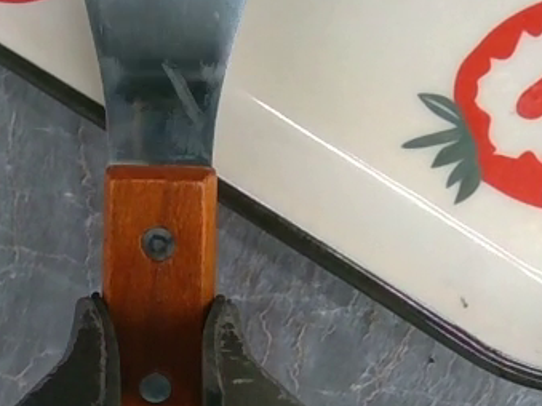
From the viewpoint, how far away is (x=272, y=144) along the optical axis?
169 millimetres

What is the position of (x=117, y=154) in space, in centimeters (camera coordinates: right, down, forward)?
(-3.0, -0.9, 13.1)

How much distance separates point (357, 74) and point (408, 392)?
0.288 ft

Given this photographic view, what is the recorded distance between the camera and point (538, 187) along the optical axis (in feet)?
0.551

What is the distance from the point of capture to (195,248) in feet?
0.423

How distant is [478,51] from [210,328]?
3.45 inches

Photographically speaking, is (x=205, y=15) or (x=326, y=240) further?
(x=326, y=240)

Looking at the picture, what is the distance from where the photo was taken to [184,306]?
0.422 feet

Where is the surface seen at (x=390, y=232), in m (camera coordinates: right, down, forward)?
(0.028, 0.007, 0.174)

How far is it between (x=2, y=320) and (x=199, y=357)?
0.388 ft

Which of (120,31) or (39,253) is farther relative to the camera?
(39,253)

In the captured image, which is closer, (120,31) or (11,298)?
(120,31)

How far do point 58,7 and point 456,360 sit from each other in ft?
0.446

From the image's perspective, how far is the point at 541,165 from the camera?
16.6 centimetres

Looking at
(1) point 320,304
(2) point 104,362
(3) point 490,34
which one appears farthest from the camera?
(1) point 320,304

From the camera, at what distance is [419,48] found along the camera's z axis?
0.530 ft

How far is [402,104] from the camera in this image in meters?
0.166

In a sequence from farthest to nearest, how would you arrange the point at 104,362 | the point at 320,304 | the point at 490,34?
the point at 320,304, the point at 490,34, the point at 104,362

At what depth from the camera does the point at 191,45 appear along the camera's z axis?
0.409 ft

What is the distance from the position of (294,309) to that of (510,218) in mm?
59

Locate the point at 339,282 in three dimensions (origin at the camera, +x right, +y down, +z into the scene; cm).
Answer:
(1.7, 2.1, 18.6)

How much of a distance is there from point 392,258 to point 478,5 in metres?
0.059

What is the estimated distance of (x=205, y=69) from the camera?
0.415 ft
